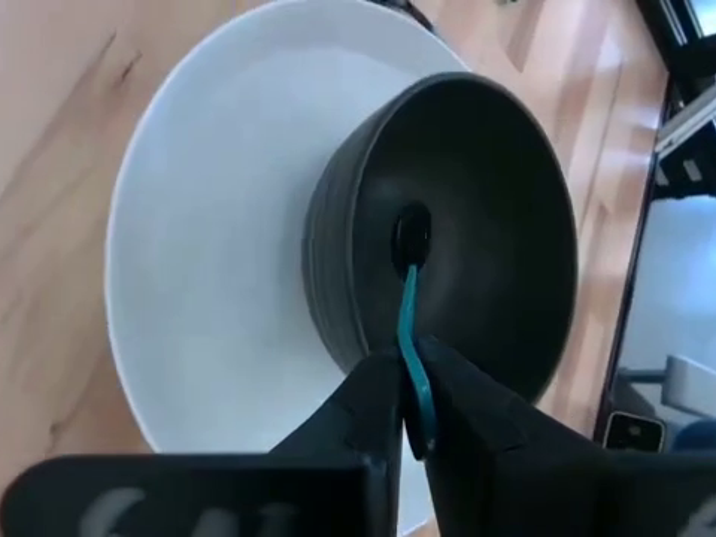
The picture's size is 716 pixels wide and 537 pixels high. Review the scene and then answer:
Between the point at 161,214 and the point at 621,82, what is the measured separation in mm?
477

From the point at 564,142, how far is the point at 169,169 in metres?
0.333

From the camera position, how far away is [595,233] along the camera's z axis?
43.5 cm

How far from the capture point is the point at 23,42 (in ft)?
0.546

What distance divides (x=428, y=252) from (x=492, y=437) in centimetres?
20.1

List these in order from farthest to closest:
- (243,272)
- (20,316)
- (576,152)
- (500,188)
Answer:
(576,152) > (500,188) > (243,272) > (20,316)

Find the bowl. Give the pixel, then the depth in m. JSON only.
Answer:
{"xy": [476, 194], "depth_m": 0.255}

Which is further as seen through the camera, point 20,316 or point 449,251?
point 449,251

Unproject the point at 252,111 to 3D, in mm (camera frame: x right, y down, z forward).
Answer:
(-47, -71, 217)

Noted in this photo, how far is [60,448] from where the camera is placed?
17.1 cm

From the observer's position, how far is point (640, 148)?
0.507 meters

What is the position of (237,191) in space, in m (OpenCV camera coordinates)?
(-0.053, -0.034, 0.213)

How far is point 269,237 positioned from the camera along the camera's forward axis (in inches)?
8.79

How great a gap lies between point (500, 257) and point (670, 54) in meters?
0.465

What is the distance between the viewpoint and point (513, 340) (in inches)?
9.68

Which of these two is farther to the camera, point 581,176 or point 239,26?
point 581,176

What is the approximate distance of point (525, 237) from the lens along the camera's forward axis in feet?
0.837

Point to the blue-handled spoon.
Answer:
(403, 305)

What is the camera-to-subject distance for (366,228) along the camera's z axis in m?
0.235
